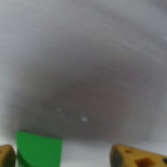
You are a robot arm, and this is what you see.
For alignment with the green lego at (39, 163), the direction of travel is left.
